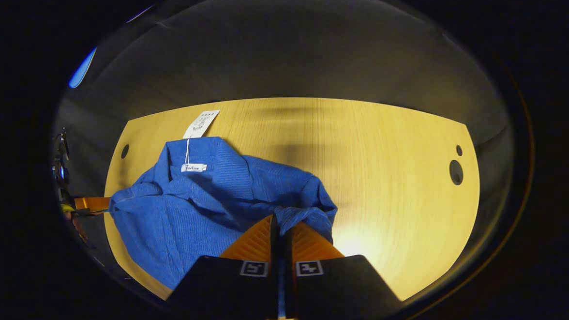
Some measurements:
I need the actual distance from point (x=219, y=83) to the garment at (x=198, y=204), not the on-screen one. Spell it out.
twenty-three centimetres
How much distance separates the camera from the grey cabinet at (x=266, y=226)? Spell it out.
not in view
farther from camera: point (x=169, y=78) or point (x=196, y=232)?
point (x=169, y=78)
